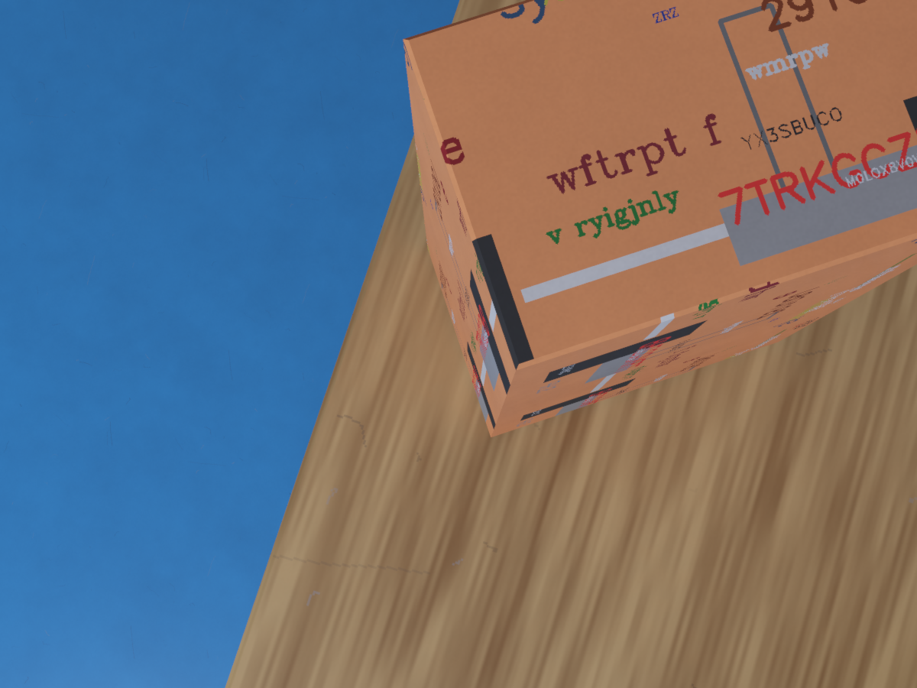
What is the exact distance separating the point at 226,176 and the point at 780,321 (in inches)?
38.01

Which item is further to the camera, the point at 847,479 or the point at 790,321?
the point at 847,479

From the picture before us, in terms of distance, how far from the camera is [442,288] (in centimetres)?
36.6

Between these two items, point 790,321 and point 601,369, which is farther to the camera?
point 790,321

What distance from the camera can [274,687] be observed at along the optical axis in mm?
357

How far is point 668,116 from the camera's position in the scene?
209 mm

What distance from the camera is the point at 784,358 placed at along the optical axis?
370mm

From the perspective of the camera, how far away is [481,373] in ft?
0.999

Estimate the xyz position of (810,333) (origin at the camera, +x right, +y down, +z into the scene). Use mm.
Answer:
(108, -3, 372)

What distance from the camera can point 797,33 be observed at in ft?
0.693

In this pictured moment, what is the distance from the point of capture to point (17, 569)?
1139mm

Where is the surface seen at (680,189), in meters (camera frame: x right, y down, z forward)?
(0.038, -0.026, 0.207)

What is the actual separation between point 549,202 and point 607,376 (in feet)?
0.273

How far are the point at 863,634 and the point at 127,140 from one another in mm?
994

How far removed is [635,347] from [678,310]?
0.099ft

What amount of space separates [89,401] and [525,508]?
34.65 inches

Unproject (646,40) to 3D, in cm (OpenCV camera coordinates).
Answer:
(3.3, -5.3, 21.1)

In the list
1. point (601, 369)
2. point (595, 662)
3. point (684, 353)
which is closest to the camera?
point (601, 369)

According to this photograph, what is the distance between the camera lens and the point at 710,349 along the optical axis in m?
0.307

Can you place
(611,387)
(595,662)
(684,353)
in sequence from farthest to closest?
(595,662) → (611,387) → (684,353)

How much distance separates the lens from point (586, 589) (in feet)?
1.183

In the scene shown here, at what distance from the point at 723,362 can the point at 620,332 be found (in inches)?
6.89
